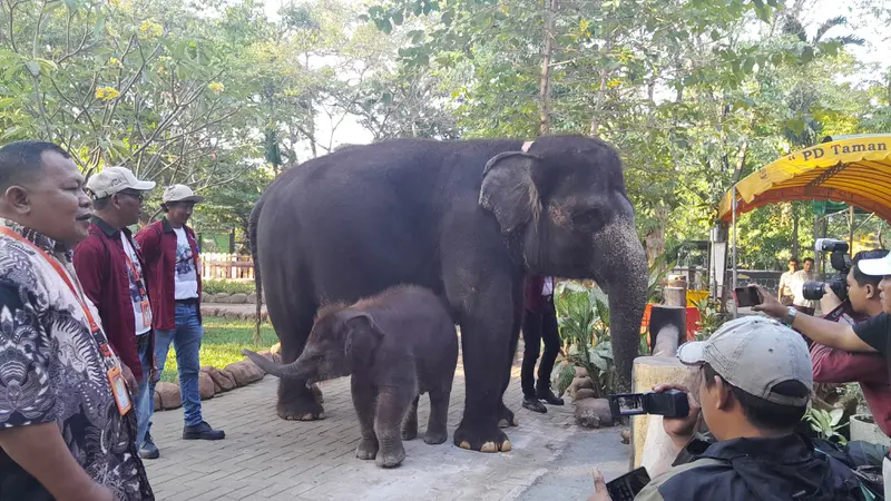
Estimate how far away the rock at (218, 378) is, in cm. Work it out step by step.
Edge pixels: (208, 365), (227, 391)
Actual size ≈ 33.6 cm
Size in the image = √((227 − 208)² + (391 − 365)²) = 32 px
Focal length ≈ 690 px
Depth = focal length × actual size / size in the image = 690 × 33.6 / 32 = 724.5 cm
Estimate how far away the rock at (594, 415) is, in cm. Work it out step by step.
Edge pixels: (574, 414), (611, 414)
Actual size ≈ 33.0 cm
Size in the image = 611 − 574 = 37 px
Depth = focal length × actual size / size in the image = 690 × 33.0 / 37 = 615.4 cm
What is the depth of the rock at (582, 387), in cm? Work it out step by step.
Edge pixels: (566, 391), (594, 385)
Actual size ≈ 28.3 cm
Size in the image = √((594 − 566)² + (391 − 385)²) = 29 px
Depth = focal length × actual size / size in the image = 690 × 28.3 / 29 = 673.3 cm
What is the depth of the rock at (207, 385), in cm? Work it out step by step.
Edge pixels: (203, 371), (206, 399)
Actual size ≈ 28.3 cm
Size in the image = √((206 − 203)² + (399 − 371)²) = 28 px
Depth = focal length × actual size / size in the image = 690 × 28.3 / 28 = 697.4 cm
